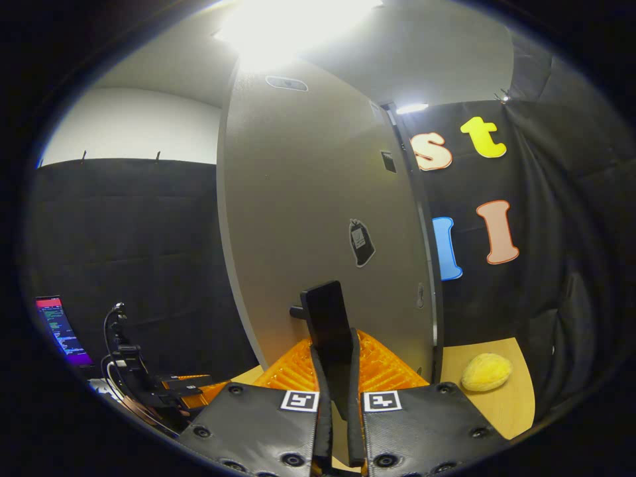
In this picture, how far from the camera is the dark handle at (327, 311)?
I'd estimate 12.7 cm.

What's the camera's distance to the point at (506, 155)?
Looks like 65.0 cm.

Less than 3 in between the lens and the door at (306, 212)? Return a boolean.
false

